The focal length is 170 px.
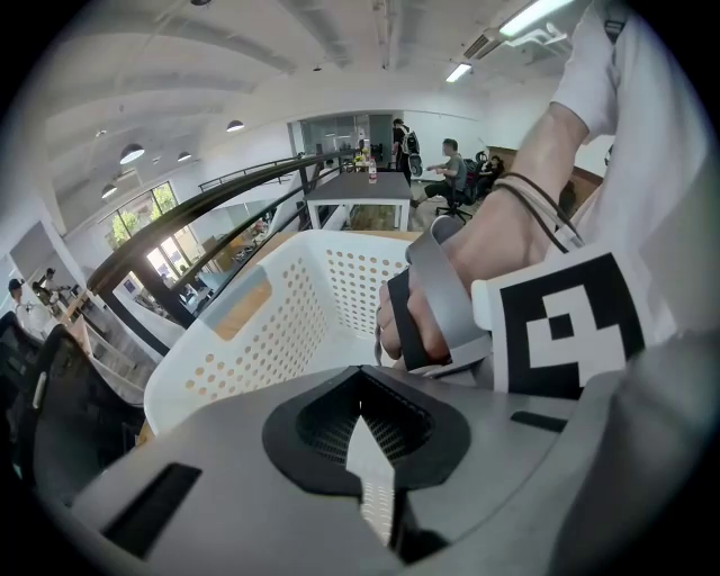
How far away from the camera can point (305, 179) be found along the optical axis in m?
1.328

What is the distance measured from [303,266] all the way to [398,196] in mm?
1084

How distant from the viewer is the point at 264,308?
175 mm

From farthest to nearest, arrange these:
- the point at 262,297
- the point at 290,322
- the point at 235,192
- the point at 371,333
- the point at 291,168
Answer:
1. the point at 291,168
2. the point at 235,192
3. the point at 371,333
4. the point at 290,322
5. the point at 262,297

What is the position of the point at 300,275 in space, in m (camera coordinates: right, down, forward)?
(-0.076, -0.012, 0.222)

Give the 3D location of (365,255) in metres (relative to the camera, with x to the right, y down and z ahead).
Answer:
(0.010, -0.035, 0.208)

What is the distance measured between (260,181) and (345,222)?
158.6 cm

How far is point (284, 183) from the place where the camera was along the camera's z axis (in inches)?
170.48

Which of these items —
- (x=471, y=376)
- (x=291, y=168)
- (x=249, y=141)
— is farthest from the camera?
(x=249, y=141)

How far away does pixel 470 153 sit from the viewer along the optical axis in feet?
12.341

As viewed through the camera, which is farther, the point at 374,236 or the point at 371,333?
the point at 371,333

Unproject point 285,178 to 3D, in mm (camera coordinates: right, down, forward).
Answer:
(-2105, -3098, 4278)

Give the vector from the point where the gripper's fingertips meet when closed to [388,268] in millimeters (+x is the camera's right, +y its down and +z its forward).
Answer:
(30, -73, 94)

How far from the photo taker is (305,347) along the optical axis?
0.260 m

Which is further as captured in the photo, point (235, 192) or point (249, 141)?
point (249, 141)

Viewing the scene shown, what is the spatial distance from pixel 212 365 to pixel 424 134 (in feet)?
20.414

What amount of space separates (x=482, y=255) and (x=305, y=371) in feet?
0.967

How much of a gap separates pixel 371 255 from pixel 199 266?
30.79 inches

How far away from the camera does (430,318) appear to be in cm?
9.3

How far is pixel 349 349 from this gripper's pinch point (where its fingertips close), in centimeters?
20.6

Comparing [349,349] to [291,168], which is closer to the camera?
[349,349]

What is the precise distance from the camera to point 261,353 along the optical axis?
176 millimetres

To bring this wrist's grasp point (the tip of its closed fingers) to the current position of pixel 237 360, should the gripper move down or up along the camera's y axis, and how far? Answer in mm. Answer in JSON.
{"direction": "down", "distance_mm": 26}

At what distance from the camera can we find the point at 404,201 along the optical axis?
1.055 m

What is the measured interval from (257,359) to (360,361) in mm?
175

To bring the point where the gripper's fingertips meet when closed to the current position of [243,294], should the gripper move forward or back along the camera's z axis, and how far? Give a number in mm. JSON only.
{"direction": "forward", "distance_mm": 39}

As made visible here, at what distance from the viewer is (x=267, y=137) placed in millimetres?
3810
